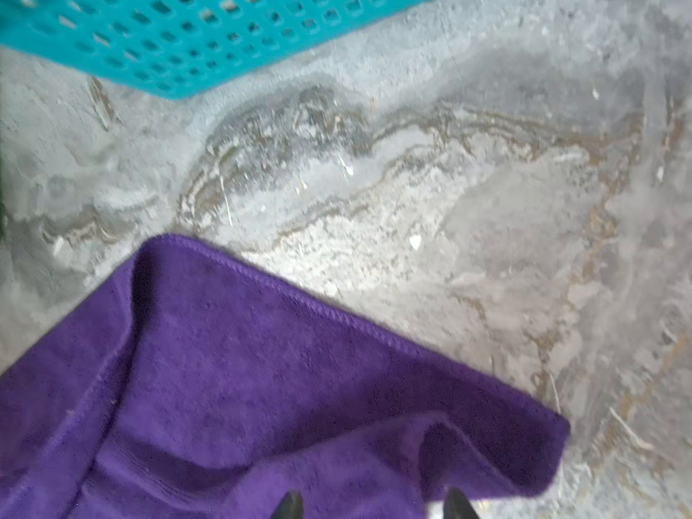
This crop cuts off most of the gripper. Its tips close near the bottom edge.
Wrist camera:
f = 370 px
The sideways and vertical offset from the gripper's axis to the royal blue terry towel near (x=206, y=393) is 8.4cm left and 3.7cm down.
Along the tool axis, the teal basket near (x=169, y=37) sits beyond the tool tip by 12.8cm.
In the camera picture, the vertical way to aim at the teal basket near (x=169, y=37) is up.
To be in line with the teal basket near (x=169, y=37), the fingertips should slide 8.5cm left.
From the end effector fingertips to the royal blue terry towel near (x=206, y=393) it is 12.7cm.
